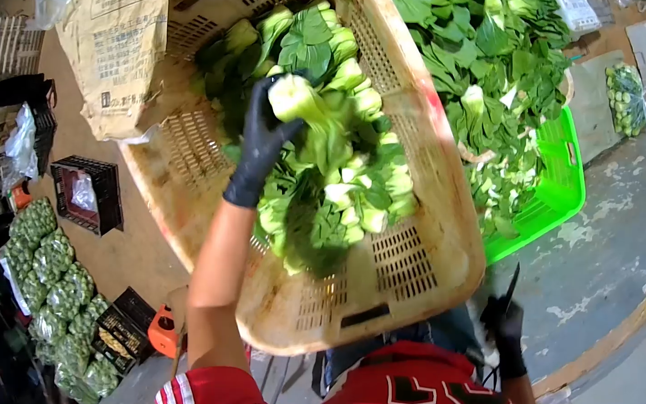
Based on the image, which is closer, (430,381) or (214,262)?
(430,381)

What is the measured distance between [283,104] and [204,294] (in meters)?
0.257

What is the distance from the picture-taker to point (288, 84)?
0.278 meters

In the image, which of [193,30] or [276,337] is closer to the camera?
[193,30]

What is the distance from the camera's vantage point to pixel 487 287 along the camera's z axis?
94.6 cm

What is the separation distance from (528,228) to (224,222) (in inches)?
44.35

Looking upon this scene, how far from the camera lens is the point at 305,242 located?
2.197 ft

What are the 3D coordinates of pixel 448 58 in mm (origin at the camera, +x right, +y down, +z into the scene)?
(205, -237, 387)

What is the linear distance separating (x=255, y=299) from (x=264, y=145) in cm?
37.5

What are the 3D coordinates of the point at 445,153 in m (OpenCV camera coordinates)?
(0.161, -0.064, 0.341)

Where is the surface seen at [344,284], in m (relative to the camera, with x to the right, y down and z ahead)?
(0.047, 0.190, 0.622)

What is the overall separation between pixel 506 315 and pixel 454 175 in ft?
0.856

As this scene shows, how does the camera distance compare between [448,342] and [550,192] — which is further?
[550,192]

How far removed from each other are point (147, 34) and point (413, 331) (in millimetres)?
618

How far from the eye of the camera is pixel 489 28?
1.275 feet

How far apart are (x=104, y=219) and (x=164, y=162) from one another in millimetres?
1369

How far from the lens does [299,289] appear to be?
67.0 centimetres

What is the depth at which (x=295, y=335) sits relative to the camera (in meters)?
0.537

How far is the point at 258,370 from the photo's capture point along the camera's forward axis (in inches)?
46.20

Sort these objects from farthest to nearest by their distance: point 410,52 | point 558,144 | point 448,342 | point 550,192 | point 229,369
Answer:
point 550,192 > point 558,144 > point 448,342 > point 410,52 > point 229,369

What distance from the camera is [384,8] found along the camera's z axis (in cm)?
28.6

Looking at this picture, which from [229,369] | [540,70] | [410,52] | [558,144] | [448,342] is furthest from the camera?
[558,144]

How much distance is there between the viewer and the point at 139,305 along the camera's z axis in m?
1.678
